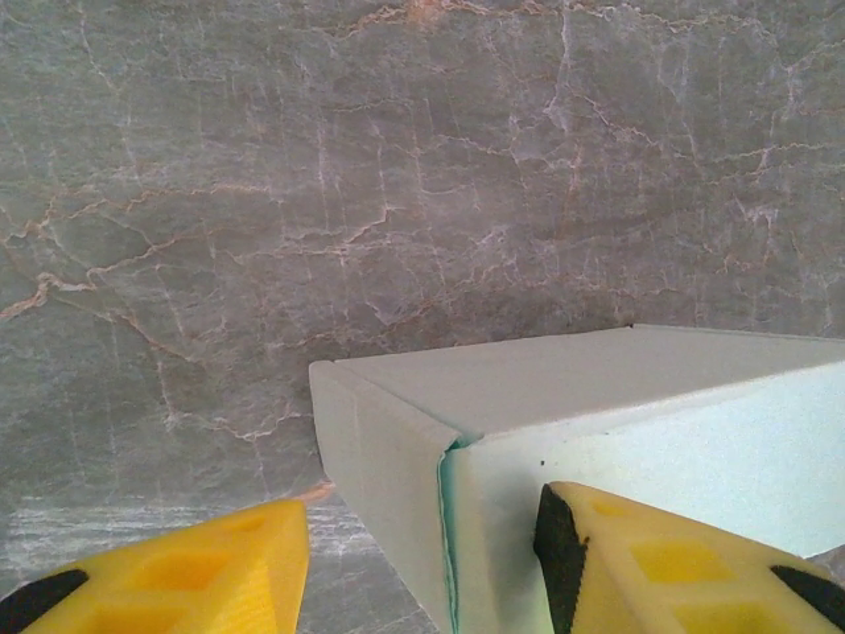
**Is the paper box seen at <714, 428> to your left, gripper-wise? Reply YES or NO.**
NO

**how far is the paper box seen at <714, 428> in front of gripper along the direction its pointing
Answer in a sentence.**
The forward distance from the fingertips along the gripper's axis to the paper box seen at <714, 428> is 2.3 cm.

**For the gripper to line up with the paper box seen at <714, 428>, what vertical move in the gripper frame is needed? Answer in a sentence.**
On the wrist cam picture, the paper box seen at <714, 428> is away from where the fingers aim, vertically, by 0.1 cm up.

